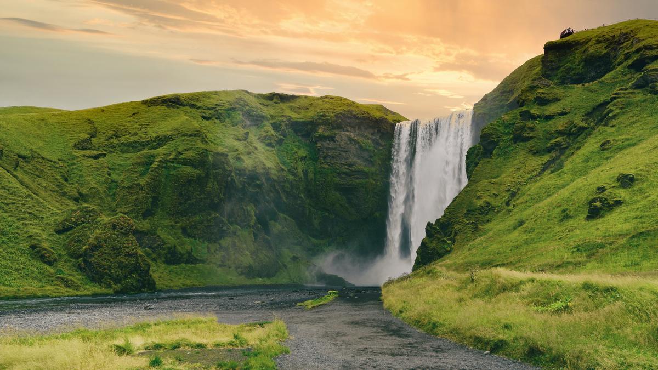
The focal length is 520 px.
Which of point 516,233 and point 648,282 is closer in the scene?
point 648,282

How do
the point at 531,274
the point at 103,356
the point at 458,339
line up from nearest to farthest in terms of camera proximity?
the point at 103,356, the point at 458,339, the point at 531,274

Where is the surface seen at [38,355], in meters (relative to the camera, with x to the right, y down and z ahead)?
(-13.91, 8.16, 25.11)

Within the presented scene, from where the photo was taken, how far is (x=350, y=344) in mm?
35625

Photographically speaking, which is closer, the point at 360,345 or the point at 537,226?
the point at 360,345

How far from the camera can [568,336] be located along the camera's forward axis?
26391 millimetres

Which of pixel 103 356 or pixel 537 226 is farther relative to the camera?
pixel 537 226

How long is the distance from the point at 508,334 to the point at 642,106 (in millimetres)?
63303

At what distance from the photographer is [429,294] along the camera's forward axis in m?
52.1

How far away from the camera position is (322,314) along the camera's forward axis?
57.3 meters

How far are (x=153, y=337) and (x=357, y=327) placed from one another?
16831 millimetres

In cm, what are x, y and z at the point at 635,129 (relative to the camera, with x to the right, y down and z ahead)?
(4273, -773, 7325)

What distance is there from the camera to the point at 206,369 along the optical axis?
25.7 meters

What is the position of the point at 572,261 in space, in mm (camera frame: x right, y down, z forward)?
(21488, 6768, 46281)

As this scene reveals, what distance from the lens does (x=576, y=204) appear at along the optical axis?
2351 inches

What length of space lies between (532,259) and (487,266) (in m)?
6.64

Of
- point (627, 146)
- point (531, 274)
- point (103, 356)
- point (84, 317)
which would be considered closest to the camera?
point (103, 356)

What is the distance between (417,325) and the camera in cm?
4312

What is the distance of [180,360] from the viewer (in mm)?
28375

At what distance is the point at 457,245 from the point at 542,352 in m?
50.6

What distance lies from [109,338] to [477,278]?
3002 centimetres

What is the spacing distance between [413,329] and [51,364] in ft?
88.7

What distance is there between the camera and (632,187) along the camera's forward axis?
184 ft
